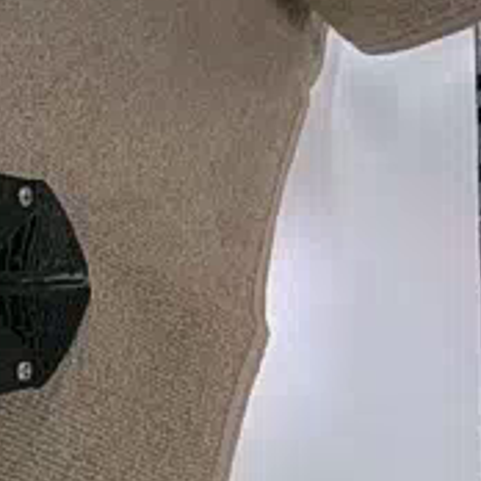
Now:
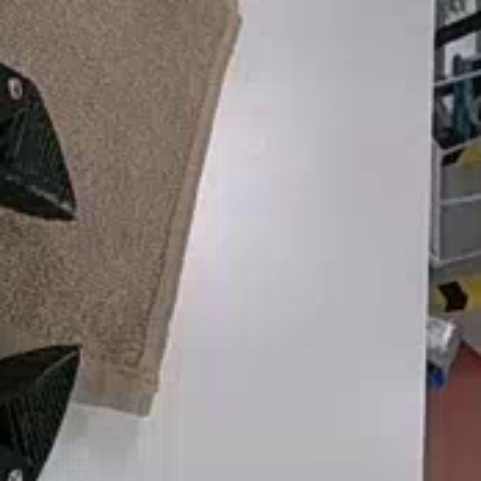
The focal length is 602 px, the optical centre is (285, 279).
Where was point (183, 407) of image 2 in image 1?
out of view
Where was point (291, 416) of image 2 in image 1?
out of view
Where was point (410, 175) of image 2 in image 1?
[462, 421]
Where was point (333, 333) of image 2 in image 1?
out of view
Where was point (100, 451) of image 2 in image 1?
out of view
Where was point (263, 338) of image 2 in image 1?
out of view
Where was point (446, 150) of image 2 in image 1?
out of view
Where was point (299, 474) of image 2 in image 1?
out of view
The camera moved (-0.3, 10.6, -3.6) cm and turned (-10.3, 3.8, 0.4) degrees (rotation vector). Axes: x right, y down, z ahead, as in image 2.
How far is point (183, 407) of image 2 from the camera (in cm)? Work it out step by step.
In image 1: out of view, so can't triangulate
Depth ≈ 25.3 cm
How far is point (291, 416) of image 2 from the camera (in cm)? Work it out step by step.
In image 1: out of view, so can't triangulate
Depth ≈ 30.9 cm
